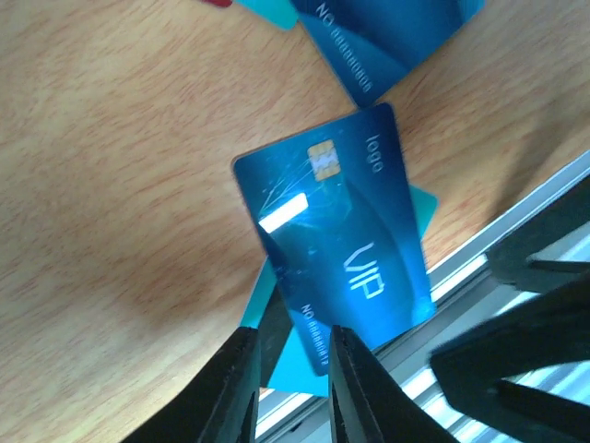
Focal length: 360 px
> Is the point at (572, 258) in front of the point at (163, 336), as seen from the camera?
No.
> What's the z-distance of the point at (186, 247) from the camera, in centimeters? Leave out the unit.
10.5
> How far back from the lens is the point at (324, 174), in centimeters? Leave out the unit.
11.2
> What's the z-distance of the point at (166, 318) from the camera, in centimeters? Leave out the unit.
10.9
> the camera and the point at (257, 184) less than 5 centimetres apart?
No.
